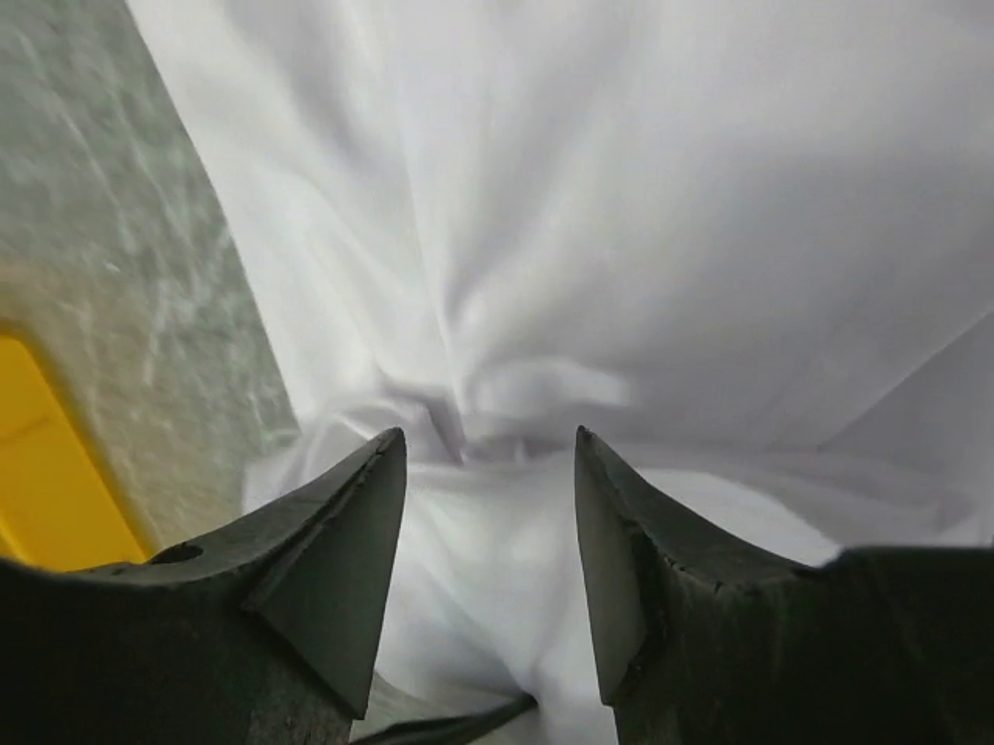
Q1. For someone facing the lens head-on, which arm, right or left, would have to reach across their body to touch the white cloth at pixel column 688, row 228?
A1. Right.

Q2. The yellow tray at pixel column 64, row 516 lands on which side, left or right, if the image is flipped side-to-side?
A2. Right.

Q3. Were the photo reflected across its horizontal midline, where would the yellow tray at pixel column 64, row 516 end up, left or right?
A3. Left.

